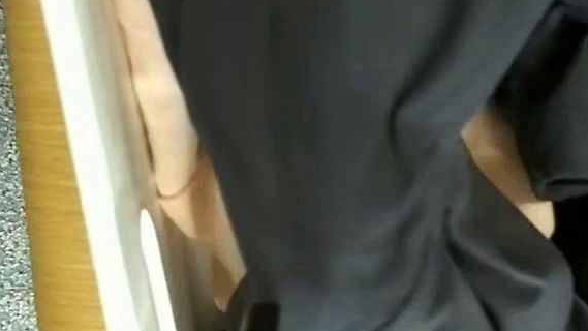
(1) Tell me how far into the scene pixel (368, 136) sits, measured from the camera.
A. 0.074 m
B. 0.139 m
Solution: B. 0.139 m
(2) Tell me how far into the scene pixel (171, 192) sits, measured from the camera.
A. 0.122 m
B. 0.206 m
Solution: B. 0.206 m
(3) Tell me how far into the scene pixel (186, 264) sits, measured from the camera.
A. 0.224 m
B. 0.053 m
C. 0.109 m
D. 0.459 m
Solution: A. 0.224 m
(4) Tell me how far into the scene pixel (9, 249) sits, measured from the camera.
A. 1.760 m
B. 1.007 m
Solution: B. 1.007 m
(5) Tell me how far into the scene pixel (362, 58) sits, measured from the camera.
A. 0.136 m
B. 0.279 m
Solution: A. 0.136 m
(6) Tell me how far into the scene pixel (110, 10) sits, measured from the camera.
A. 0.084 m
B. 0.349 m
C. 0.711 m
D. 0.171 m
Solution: D. 0.171 m
